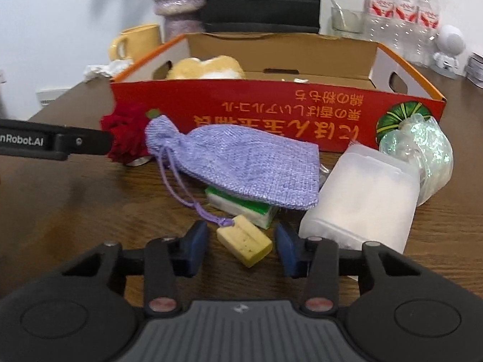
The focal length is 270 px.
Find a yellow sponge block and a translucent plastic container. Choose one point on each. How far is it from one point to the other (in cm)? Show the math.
Yellow sponge block: at (244, 240), depth ≈ 16.2 cm
Translucent plastic container: at (369, 195), depth ≈ 15.0 cm
Difference across the image ≈ 8.2 cm
Depth difference = 16.2 − 15.0 = 1.2 cm
Distance = √(difference across the image² + depth difference²) = √(8.2² + 1.2²) = 8.3 cm
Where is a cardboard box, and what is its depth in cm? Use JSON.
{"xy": [357, 80], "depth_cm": 40.5}
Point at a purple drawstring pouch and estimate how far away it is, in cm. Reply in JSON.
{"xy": [248, 163], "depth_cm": 17.3}
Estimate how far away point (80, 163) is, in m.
0.254
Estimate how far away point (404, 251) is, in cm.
15.9
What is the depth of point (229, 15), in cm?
53.0
